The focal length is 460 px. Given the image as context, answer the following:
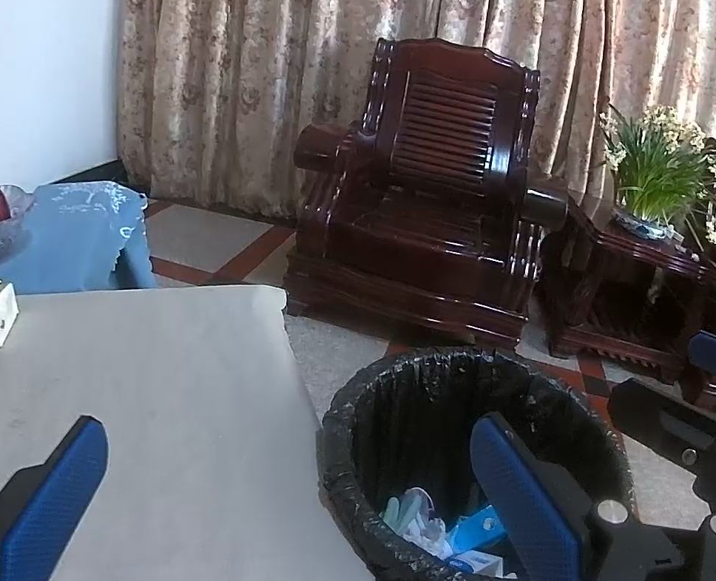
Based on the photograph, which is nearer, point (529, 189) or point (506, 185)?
point (529, 189)

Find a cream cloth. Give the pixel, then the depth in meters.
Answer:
(190, 449), 0.394 meters

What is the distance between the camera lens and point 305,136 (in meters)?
1.300

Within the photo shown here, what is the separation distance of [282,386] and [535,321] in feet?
4.884

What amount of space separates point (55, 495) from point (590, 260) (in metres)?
1.581

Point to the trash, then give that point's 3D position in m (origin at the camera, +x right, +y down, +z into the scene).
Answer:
(436, 531), at (0.112, 0.312, 0.528)

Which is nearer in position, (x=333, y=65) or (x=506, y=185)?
(x=506, y=185)

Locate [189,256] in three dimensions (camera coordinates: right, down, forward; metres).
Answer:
(-0.696, -0.141, 1.794)

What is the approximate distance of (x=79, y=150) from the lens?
6.879 ft

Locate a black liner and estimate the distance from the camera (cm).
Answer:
[436, 398], 55.2 cm

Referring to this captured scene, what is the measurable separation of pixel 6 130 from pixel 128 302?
179.0cm

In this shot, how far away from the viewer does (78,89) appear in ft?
6.353

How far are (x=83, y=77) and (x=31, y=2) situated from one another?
0.582m

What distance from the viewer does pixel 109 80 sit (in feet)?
7.022

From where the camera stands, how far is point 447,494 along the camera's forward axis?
594mm

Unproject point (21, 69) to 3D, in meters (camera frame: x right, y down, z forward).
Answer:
(-1.538, -1.065, 1.503)

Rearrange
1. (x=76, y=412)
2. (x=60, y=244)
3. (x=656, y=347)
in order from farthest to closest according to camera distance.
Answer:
(x=656, y=347)
(x=60, y=244)
(x=76, y=412)

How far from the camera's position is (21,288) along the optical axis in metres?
0.561

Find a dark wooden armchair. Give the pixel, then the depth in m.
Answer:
(428, 199), 1.780 m

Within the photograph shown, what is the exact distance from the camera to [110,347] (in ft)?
1.620

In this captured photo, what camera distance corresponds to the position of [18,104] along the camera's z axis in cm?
157.0
